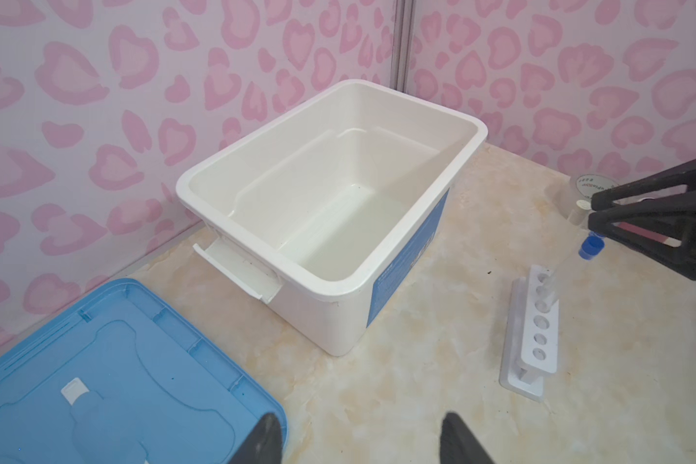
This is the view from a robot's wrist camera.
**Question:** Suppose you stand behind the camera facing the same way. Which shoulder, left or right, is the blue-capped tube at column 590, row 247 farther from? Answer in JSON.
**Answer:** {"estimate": "left"}

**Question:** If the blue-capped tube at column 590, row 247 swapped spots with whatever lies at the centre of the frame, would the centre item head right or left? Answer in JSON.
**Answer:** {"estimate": "right"}

